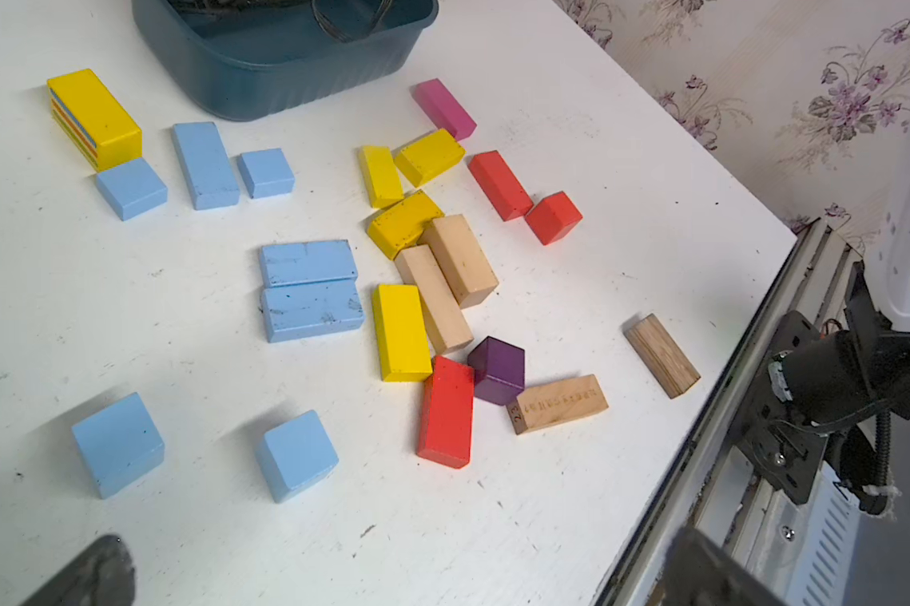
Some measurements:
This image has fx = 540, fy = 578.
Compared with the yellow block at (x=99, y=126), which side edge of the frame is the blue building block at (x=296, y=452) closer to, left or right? right
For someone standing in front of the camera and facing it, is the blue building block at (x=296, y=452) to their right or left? right
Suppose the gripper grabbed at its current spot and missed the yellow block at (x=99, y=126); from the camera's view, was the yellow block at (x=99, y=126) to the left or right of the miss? left
